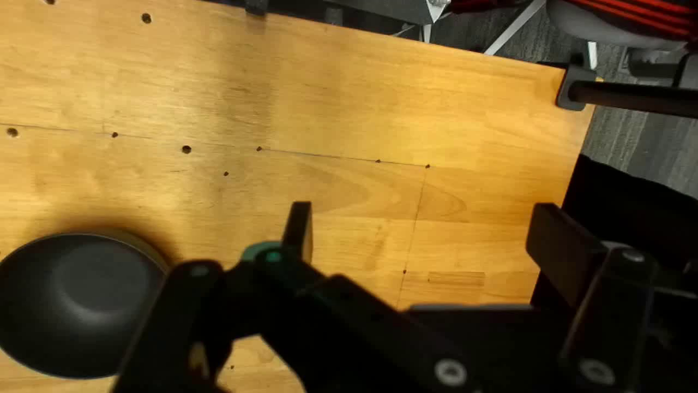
<question>What's the depth to the bowl seen at column 82, row 305?</question>
<answer>43.7 cm.</answer>
<question>How far is point column 628, row 275 from where the picture was taken?</question>
<answer>10.4 cm.</answer>
<question>Guess how far point column 384, row 235 is from the lens.</question>
<answer>51.1 cm.</answer>
<question>Need the farther of point column 349, row 144 and point column 535, row 187 from the camera.</question>
<answer>Point column 535, row 187.</answer>
<question>how far away is point column 29, row 90 from the camera in this shot</question>
<answer>39.0 cm.</answer>
<question>Which is nearer in depth, point column 639, row 156 or point column 458, row 38?</question>
<answer>Point column 458, row 38.</answer>
